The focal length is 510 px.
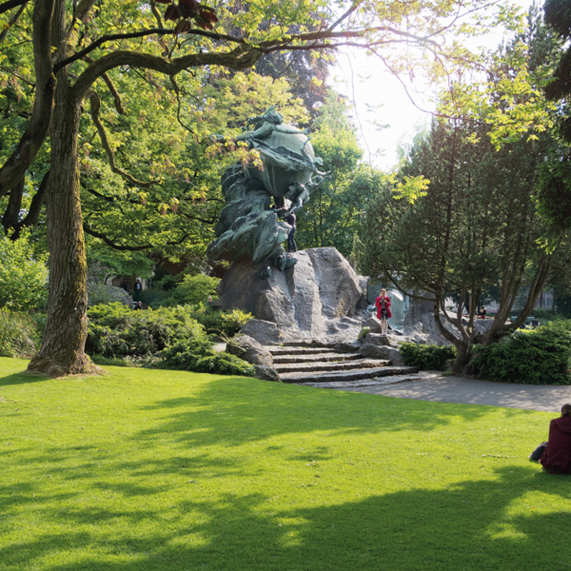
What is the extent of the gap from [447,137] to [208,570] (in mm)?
14147

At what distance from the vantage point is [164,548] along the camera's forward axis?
370 centimetres

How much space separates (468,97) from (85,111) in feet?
47.7

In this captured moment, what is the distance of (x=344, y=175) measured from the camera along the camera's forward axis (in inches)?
1314

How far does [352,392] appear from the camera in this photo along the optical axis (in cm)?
1180

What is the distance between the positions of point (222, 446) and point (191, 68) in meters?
17.5

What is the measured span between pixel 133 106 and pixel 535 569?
21.0m

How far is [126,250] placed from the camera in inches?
950

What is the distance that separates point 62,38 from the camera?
10562 millimetres

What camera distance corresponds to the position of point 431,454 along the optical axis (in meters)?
6.43

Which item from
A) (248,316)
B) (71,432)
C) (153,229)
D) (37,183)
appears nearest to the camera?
(71,432)

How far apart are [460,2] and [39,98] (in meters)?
7.56

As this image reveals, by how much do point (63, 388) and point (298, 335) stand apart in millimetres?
9767

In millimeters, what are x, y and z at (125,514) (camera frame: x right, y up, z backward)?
(-1325, -1899, -4242)

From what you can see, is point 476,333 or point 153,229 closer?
point 476,333

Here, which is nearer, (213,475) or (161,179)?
(213,475)

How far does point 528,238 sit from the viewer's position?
14148 mm

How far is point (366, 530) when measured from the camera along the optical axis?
164 inches

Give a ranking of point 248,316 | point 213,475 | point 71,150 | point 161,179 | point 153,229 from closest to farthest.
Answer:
point 213,475 < point 71,150 < point 161,179 < point 248,316 < point 153,229

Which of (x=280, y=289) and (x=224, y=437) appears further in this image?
(x=280, y=289)

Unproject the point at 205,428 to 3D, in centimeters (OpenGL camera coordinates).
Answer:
(-115, -205, -735)

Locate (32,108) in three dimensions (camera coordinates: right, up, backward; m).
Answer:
(-4.73, 3.31, -9.59)

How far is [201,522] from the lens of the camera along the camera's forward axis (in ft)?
13.7
